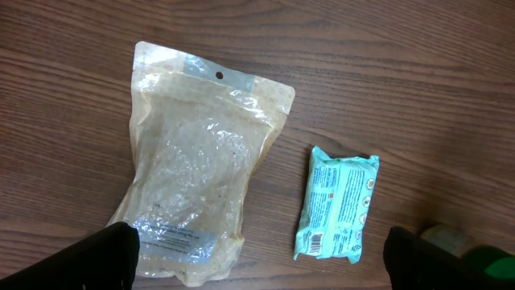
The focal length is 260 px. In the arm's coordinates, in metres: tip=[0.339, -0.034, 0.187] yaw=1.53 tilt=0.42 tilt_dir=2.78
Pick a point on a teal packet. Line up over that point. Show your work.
Teal packet: at (342, 176)
Spot straight below the gripper: (233, 171)
Offset right in the picture ≈ 0.114 m
Offset up in the picture ≈ -0.008 m
Picture right, in the arm's axes = (cos(yaw), sin(yaw)) = (cos(1.53), sin(1.53)) = (0.041, 0.999)
Picture up, in the arm's axes = (-sin(yaw), cos(yaw)) = (-0.999, 0.041)
Move = offset right × picture right + offset up × picture up = 0.114 × (0.041, 0.999) + (-0.008) × (-0.999, 0.041) = (0.013, 0.114) m
New position = tip + move = (0.339, -0.034) + (0.013, 0.114) = (0.352, 0.080) m
Distance to move = √(0.013² + 0.114²) = 0.115 m
Lined up already (within 0.02 m)? 0.115 ≥ 0.02, so no
